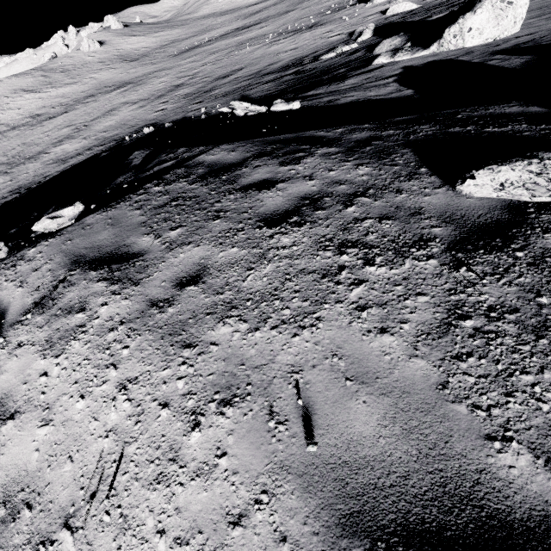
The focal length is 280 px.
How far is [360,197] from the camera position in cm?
356

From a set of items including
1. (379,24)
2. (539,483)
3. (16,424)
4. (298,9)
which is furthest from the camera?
(298,9)

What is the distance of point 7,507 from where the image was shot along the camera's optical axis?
2139 millimetres

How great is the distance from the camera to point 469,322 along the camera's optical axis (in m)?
2.16

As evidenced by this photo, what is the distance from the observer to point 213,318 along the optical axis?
2.65 metres

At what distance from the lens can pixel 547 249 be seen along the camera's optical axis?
97.5 inches

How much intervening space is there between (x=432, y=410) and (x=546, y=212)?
2471 mm

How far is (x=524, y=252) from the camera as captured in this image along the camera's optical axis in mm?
2496

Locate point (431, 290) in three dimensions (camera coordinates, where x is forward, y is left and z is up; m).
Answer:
(2.41, -1.37, -0.13)

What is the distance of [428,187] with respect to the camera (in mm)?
3453

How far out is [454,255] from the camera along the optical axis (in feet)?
8.61

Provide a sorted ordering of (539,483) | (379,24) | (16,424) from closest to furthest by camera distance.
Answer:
(539,483), (16,424), (379,24)

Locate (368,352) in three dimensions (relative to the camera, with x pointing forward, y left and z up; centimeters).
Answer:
(215, -72, -60)

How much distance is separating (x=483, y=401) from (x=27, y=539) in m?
3.30

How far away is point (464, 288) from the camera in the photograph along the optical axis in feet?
7.76

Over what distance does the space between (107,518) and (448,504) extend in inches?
85.5

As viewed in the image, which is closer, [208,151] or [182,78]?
[208,151]

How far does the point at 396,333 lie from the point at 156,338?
2.14 metres

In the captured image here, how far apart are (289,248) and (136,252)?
2040 mm

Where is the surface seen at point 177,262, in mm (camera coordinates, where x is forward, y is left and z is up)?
(3318, 1177, 161)

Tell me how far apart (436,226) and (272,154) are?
3.29 metres

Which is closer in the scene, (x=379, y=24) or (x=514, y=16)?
(x=514, y=16)

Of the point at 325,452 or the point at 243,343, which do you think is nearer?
the point at 325,452
